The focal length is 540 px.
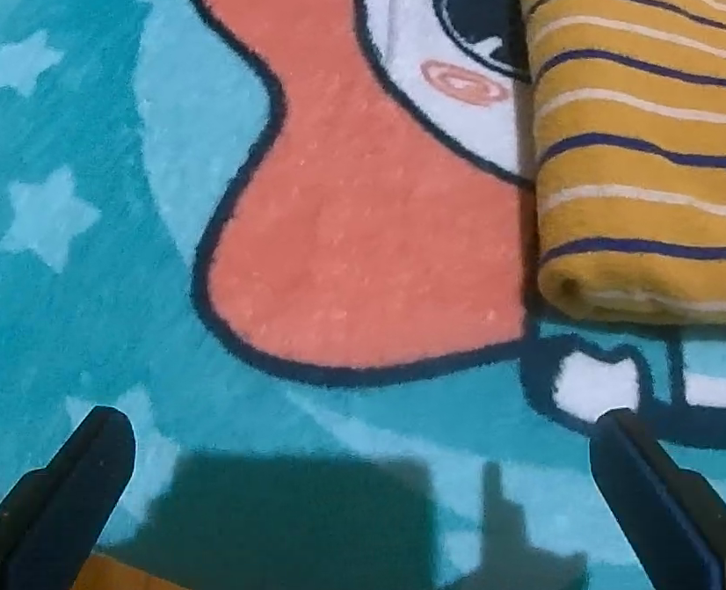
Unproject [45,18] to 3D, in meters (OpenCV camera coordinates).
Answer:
(-0.197, -0.166, 0.259)

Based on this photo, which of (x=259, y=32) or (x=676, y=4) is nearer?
(x=676, y=4)

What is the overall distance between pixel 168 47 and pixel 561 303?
0.742 ft

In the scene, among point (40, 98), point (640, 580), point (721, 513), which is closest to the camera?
point (721, 513)

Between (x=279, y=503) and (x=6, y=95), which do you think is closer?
(x=279, y=503)

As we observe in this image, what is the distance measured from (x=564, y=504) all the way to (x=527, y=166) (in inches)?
5.61

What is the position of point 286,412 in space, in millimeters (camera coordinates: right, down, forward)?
(-27, 43, 190)

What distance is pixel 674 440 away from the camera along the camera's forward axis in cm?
18.8

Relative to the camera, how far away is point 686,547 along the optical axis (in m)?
0.068

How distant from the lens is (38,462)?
0.590 ft

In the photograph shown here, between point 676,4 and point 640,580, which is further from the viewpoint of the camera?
point 676,4

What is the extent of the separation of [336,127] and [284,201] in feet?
0.139

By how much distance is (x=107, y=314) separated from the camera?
0.658ft

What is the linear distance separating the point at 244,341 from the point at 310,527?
7.2 centimetres

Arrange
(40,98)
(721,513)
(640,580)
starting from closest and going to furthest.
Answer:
(721,513), (640,580), (40,98)

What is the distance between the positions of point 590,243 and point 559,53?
8.5 centimetres

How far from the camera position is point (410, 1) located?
0.254m

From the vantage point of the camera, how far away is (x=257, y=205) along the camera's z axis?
0.711 ft

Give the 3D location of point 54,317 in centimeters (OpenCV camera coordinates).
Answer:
(-12.8, 1.2, 19.9)

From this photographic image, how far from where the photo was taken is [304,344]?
0.650 feet

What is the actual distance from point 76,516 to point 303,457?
110 mm

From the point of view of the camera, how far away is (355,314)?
203 mm

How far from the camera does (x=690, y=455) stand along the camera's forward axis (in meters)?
0.186
